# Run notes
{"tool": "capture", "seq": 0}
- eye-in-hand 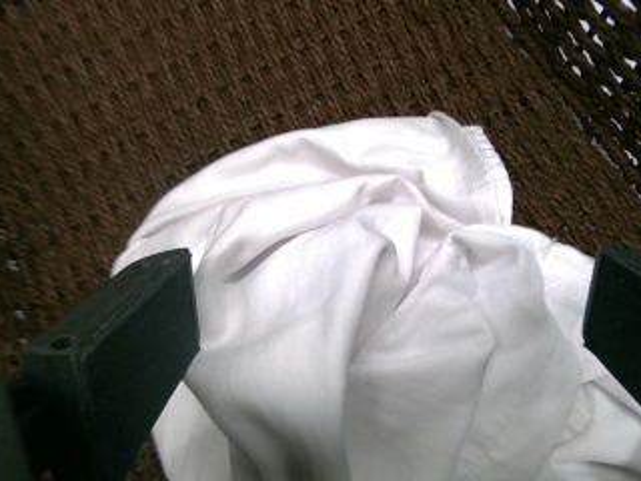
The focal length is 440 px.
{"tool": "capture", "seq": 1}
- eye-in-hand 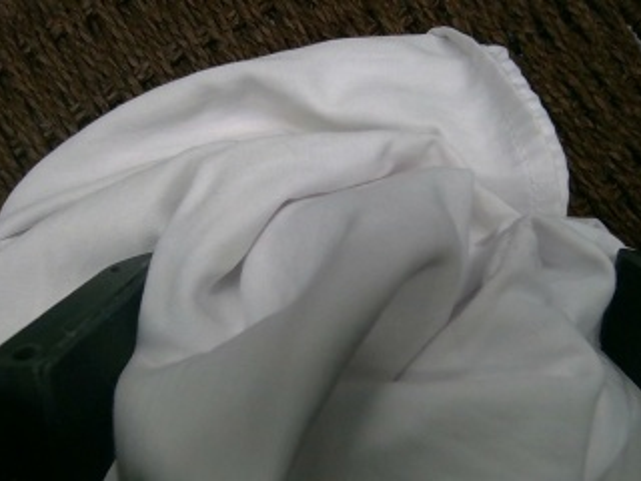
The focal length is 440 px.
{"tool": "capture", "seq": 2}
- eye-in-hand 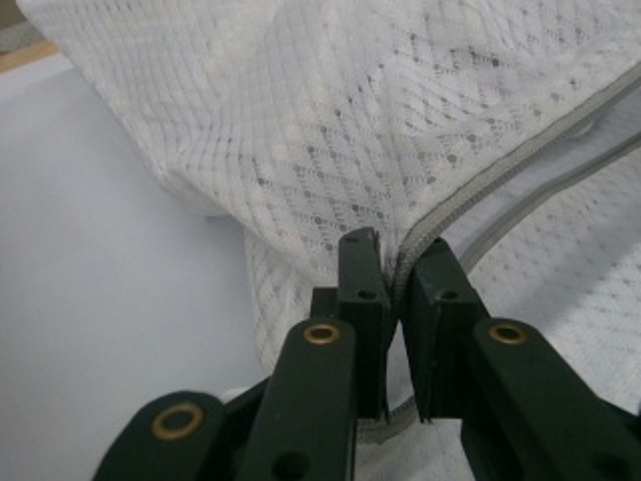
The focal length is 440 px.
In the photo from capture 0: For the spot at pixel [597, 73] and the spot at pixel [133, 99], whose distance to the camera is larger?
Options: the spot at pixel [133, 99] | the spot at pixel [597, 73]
the spot at pixel [133, 99]
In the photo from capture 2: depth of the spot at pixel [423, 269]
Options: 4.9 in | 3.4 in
3.4 in
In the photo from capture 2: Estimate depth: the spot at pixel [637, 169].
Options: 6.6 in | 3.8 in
6.6 in
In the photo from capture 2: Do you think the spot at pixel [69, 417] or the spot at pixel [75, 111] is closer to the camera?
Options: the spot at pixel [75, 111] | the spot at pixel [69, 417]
the spot at pixel [69, 417]
